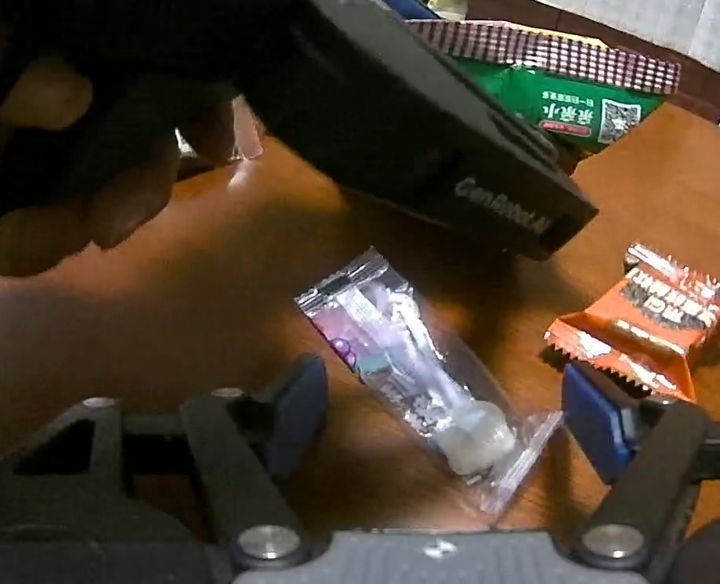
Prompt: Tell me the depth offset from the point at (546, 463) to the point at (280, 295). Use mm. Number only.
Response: 46

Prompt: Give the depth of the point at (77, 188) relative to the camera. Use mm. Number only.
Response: 122

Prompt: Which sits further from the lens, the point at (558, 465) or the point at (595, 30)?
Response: point at (595, 30)

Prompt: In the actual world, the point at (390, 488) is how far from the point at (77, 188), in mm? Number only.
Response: 120

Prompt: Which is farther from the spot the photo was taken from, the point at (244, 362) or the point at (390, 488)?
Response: point at (244, 362)

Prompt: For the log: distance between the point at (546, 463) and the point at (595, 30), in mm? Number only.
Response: 1927

